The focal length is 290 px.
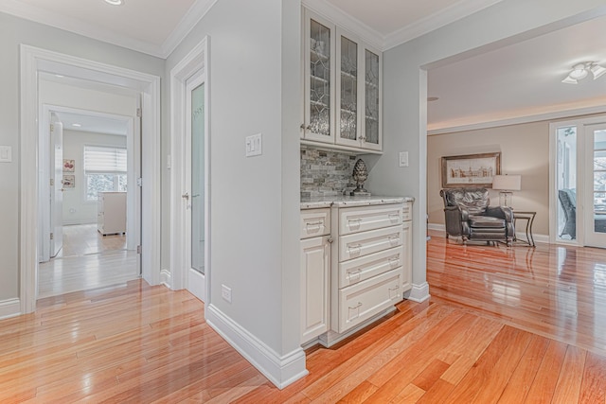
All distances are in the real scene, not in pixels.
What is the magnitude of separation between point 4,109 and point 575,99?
7.18 metres

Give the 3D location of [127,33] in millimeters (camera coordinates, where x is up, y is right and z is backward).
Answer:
(1486, -1548, -2596)

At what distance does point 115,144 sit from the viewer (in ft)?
27.3

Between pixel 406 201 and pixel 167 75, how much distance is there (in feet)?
8.47

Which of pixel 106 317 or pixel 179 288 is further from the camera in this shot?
pixel 179 288

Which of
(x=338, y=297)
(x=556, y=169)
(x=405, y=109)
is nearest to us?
(x=338, y=297)

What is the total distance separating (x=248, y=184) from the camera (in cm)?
171

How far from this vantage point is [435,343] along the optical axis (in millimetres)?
1853

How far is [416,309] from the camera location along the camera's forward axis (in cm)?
238

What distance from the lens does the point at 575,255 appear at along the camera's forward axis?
4266mm

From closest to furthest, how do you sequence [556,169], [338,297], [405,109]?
1. [338,297]
2. [405,109]
3. [556,169]

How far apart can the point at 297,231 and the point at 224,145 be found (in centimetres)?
84

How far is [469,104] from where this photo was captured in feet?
16.2

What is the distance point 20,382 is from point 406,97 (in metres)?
3.14

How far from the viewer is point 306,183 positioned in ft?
8.20

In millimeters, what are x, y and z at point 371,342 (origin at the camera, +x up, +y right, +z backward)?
(-894, 435, -1865)

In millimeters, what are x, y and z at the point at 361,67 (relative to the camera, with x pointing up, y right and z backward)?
(1155, 500, -2529)

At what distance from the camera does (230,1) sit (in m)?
1.90

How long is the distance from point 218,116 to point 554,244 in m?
6.01

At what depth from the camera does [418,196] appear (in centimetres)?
251

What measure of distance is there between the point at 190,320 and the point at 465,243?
479 cm

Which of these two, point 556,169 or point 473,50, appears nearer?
point 473,50

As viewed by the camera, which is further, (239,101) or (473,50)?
(473,50)
